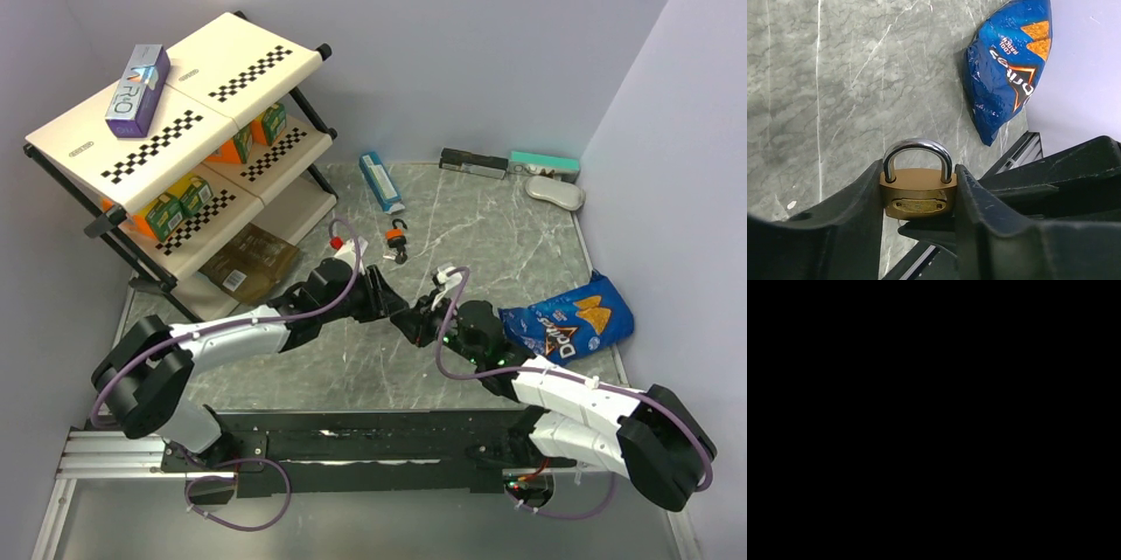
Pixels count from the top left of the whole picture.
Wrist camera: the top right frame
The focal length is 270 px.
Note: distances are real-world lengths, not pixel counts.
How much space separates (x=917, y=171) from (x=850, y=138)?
155mm

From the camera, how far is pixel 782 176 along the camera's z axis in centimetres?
22.0

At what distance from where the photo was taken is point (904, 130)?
1.061 feet

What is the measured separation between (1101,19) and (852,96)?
1.597 ft

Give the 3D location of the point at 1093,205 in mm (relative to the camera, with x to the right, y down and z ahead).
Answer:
(84, 35, 139)

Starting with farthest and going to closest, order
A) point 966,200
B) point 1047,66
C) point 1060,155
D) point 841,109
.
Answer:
point 1047,66 > point 841,109 > point 1060,155 > point 966,200

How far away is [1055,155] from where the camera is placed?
15.1 cm

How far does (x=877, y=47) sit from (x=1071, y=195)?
23.8 cm

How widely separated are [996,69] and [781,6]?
29.7 cm

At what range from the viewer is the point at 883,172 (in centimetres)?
12.6

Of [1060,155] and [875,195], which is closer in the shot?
[875,195]

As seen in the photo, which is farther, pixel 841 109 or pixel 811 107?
pixel 841 109

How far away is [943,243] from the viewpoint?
15.4cm

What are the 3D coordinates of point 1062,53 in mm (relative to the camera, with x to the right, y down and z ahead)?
(270, -181, 553)

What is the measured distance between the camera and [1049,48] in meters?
0.490

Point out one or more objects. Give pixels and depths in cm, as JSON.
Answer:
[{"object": "brass padlock", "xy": [917, 192], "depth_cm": 12.5}]

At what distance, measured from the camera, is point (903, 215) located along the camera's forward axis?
0.450 feet

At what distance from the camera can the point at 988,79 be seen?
1.295 feet
